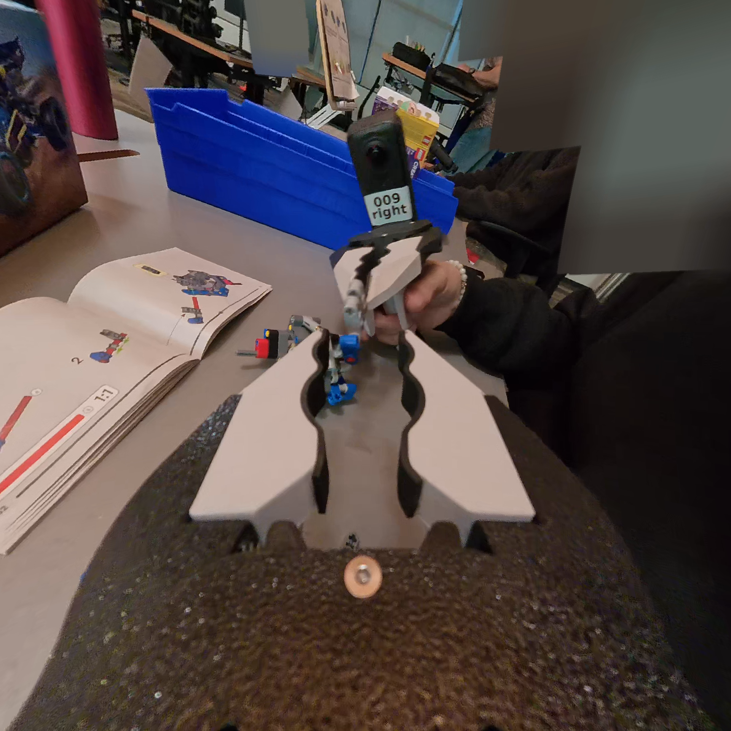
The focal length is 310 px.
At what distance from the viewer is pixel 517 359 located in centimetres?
33.3

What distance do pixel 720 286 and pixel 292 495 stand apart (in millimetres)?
287

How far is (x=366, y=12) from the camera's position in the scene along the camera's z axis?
488.8 centimetres

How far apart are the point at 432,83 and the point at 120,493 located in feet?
9.67

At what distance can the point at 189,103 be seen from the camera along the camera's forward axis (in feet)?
1.34

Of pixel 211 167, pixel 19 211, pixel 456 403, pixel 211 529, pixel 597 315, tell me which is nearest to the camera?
pixel 211 529

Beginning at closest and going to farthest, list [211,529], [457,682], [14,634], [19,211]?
[457,682]
[211,529]
[14,634]
[19,211]

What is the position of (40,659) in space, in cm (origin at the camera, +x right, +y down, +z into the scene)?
(-12.1, 11.0, 11.5)

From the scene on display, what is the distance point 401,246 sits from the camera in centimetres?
22.2

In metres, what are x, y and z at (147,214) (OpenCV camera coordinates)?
(-0.251, -0.173, 0.352)

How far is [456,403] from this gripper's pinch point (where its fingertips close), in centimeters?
7.1

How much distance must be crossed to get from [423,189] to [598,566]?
727mm

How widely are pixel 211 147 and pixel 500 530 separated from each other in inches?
18.69

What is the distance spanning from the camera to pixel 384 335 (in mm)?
289

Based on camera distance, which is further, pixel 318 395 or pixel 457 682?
pixel 318 395

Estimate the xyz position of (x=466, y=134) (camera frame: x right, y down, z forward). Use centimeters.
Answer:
(77.4, -176.4, 234.7)

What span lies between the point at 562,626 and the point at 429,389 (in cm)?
6.2

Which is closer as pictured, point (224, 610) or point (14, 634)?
point (224, 610)

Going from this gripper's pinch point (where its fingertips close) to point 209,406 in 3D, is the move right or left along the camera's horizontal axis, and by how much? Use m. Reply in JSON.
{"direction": "left", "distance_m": 0.107}

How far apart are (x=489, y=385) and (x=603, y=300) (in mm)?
149

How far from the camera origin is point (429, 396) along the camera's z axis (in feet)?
0.31

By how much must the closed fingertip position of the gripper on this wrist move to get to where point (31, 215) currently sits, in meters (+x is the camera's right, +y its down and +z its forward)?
(-0.279, -0.111, 0.104)

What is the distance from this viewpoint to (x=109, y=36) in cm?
374.8

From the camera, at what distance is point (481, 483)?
0.227 feet

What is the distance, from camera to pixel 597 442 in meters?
0.21

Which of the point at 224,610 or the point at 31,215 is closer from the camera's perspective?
the point at 224,610

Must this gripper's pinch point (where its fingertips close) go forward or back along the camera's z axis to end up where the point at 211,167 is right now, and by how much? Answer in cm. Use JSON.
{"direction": "forward", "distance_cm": 23.2}
